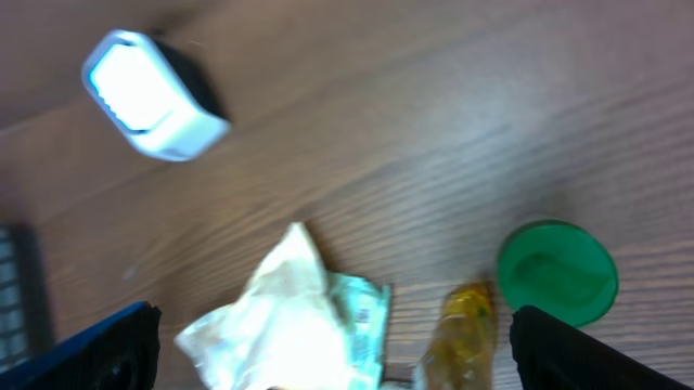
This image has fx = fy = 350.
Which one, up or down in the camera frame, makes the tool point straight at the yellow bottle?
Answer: Down
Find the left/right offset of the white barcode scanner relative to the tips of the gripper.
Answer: Left by 20.8 cm
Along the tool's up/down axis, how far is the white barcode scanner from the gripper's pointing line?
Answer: Up by 2.3 cm
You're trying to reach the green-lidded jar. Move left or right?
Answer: Right
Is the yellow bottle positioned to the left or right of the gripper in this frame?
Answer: Right
